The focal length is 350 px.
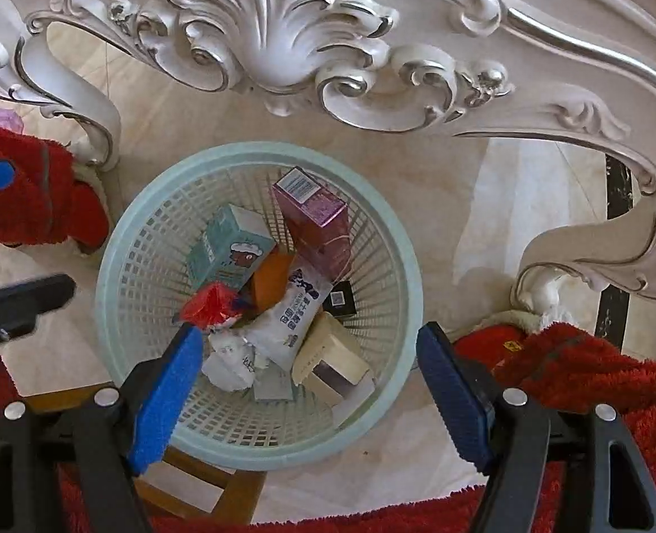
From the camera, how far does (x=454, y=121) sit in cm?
18.3

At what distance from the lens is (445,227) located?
0.493 metres

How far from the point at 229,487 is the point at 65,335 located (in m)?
0.411

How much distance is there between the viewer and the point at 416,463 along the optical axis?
1.433 feet

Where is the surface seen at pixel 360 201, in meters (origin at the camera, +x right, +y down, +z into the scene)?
(0.025, -0.048, 0.256)

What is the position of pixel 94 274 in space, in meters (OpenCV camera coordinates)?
(-0.377, 0.021, 0.469)

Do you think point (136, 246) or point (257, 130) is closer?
point (136, 246)

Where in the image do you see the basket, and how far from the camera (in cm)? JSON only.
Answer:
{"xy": [120, 262], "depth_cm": 24.2}

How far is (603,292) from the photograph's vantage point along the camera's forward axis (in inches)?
18.71

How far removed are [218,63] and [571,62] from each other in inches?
7.82

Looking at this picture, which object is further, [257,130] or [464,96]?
[257,130]

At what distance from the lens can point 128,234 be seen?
0.799ft

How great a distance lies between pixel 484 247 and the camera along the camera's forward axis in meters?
0.491

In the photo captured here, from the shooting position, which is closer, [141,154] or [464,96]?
[464,96]

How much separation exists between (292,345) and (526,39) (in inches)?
10.61

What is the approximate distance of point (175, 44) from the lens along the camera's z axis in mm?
172

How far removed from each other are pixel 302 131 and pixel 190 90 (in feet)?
0.738

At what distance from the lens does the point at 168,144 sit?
0.499 meters
